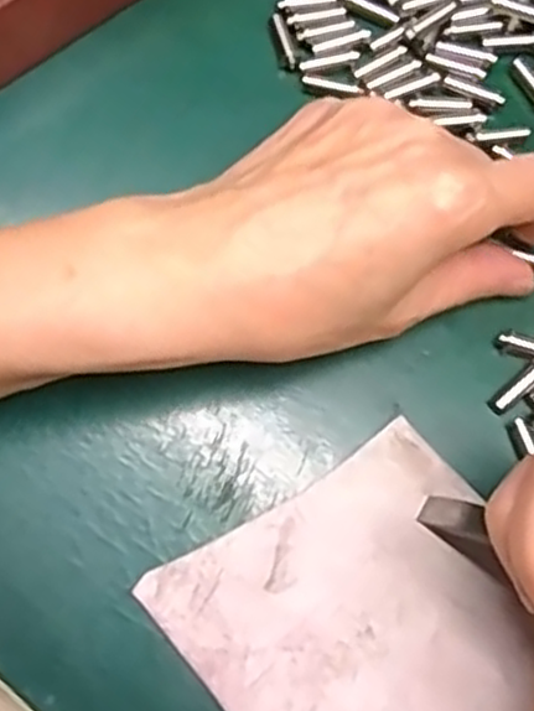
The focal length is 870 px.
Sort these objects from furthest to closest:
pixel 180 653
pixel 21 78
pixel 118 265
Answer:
pixel 21 78 > pixel 180 653 > pixel 118 265

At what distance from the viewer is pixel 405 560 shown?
256 millimetres

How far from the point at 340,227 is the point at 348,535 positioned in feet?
0.296

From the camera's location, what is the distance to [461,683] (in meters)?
0.249

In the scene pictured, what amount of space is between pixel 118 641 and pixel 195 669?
0.072ft

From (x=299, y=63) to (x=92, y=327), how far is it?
0.128 metres

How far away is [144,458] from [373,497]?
6.7 cm

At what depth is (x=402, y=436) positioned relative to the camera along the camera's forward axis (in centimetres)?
26.2

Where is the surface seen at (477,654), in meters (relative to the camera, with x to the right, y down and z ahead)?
(0.056, 0.079, 0.251)

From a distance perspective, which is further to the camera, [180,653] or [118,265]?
[180,653]

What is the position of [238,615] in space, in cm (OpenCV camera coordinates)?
(-0.8, 6.9, 25.0)

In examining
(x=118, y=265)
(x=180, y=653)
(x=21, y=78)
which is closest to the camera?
(x=118, y=265)

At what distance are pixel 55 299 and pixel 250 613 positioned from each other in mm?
102

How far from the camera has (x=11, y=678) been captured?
24.7cm

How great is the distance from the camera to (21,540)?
0.835ft

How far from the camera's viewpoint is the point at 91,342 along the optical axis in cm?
22.1

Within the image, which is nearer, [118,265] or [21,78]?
[118,265]

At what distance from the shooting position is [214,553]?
252 mm

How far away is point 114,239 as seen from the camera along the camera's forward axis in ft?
0.741

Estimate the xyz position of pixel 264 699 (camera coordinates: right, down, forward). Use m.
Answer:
(-0.001, 0.090, 0.246)

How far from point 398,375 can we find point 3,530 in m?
0.124

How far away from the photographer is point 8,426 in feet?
0.861
